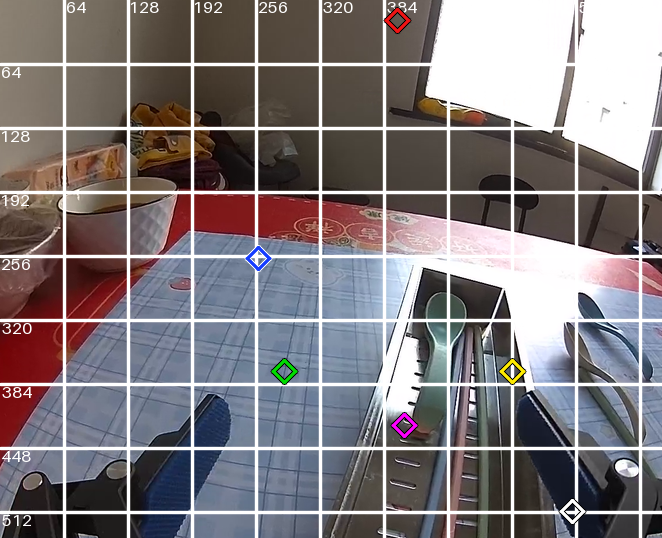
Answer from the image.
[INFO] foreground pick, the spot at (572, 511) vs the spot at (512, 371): spot at (572, 511)
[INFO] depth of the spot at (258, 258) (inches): 15.5
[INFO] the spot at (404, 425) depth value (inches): 8.0
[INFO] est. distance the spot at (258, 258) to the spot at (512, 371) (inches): 11.2
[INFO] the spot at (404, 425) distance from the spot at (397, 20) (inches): 53.0
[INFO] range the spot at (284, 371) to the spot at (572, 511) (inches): 8.1
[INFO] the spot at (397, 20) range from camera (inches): 41.9
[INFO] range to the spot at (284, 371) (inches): 9.4
